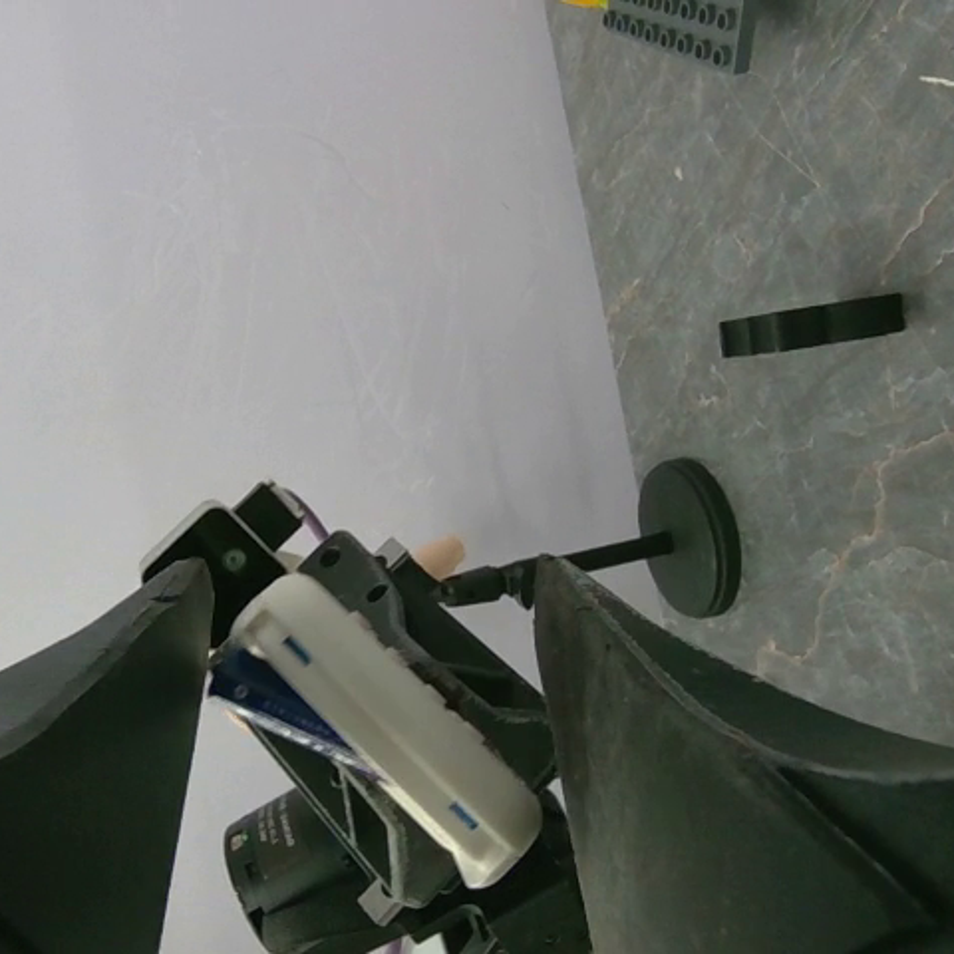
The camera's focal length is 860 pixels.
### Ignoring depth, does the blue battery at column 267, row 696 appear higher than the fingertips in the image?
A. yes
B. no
B

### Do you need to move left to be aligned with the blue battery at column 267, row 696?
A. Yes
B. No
A

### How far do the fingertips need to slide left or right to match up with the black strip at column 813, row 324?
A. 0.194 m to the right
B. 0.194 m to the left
A

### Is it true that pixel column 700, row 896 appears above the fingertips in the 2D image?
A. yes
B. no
B

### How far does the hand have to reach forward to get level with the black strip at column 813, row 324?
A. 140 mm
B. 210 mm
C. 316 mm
B

